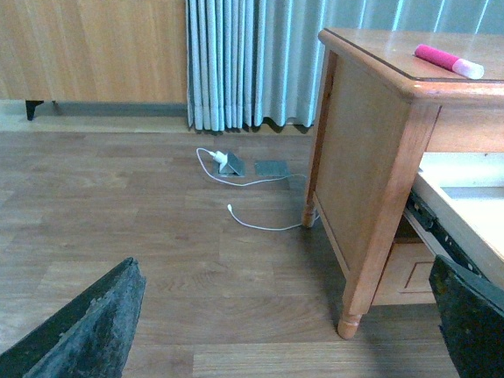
> What is the depth gap between the gripper fingertips and the pink marker at 449,62, along the approach direction only?
37.2cm
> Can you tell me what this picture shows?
A room with a wood-look floor, a wooden desk with a pink marker-like object on top and an open drawer, a white cable and plug lying on the floor, and a light blue curtain in the background.
> Is the pink marker at 449,62 right of the gripper or left of it?
right
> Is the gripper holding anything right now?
No, nothing.
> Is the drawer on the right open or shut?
Open.
